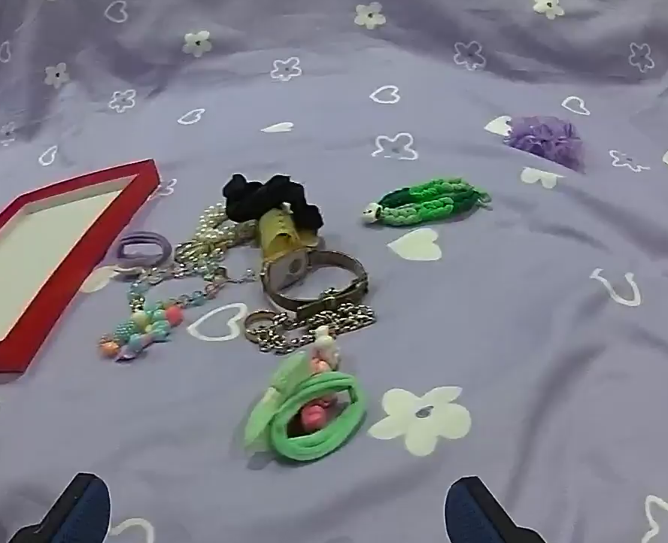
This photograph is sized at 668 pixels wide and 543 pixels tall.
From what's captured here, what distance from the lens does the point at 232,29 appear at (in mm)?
603

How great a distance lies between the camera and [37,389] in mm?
229

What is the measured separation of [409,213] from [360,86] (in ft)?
0.985

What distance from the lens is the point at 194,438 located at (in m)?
0.189

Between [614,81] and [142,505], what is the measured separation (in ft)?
2.207

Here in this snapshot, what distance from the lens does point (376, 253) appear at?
31.3 centimetres

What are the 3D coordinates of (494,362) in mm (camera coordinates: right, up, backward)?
(77, -41, -208)

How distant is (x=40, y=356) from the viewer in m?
0.266

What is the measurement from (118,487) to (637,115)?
0.658 meters

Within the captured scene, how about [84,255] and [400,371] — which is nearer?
[400,371]

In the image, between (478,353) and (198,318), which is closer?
(478,353)

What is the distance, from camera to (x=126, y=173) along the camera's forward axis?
0.478m

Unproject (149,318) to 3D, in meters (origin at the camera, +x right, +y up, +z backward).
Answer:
(-0.113, -0.027, -0.268)

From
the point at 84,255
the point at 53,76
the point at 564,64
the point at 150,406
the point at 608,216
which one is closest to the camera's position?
the point at 150,406

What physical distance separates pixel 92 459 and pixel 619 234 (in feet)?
1.193

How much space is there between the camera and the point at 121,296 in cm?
31.3

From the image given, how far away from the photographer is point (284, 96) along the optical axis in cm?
56.3

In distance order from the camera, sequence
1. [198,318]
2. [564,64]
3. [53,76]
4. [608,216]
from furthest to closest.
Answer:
[53,76] → [564,64] → [608,216] → [198,318]

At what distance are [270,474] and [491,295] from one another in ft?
0.527

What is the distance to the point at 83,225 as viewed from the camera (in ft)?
1.413

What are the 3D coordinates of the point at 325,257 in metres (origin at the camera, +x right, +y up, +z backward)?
(-0.006, 0.009, -0.311)

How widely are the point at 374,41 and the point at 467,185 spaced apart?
35.2 cm

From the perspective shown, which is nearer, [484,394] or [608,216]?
[484,394]
